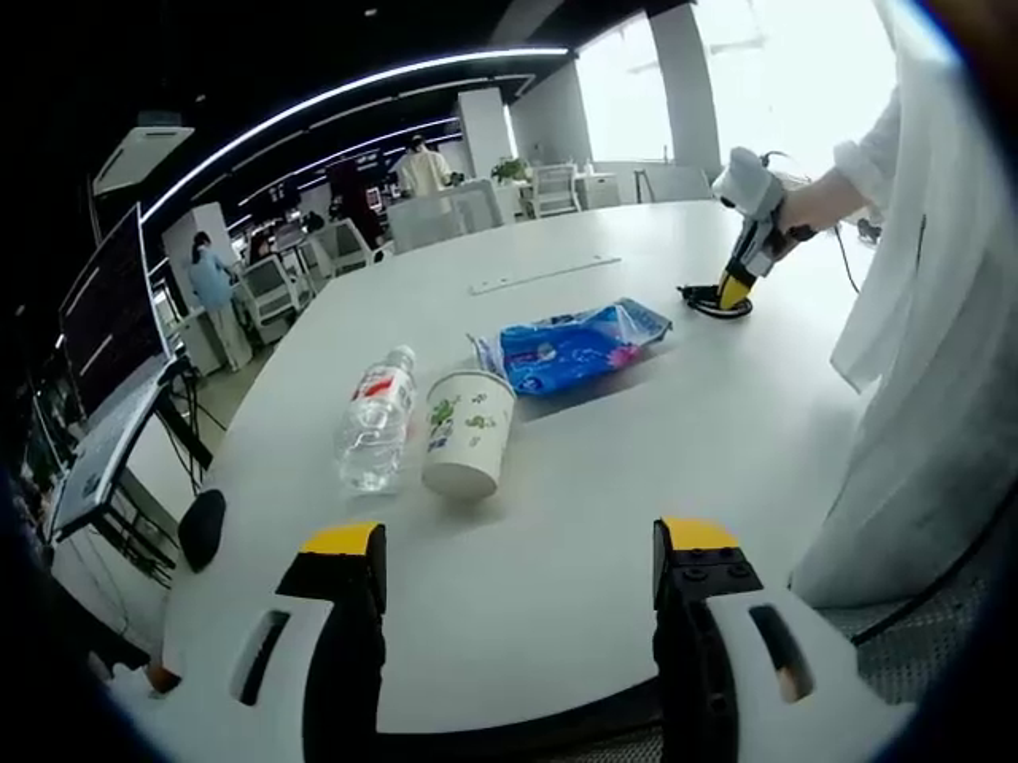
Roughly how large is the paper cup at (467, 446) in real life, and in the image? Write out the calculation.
Actual size ≈ 8.6 cm
Edges: (463, 498), (473, 370)
Size in pixels = sqrt((473 - 463)^2 + (498 - 370)^2) = 128 px
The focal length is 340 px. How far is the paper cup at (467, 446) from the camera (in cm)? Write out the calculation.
Depth = focal length * actual size / size in pixels = 340 * 8.6 / 128 = 22.8 cm
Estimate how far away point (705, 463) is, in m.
0.192
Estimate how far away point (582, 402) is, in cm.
26.4
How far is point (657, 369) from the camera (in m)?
0.281
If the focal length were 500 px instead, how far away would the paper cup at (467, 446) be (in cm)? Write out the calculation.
Depth = focal length * actual size / size in pixels = 500 * 8.6 / 128 = 33.6 cm
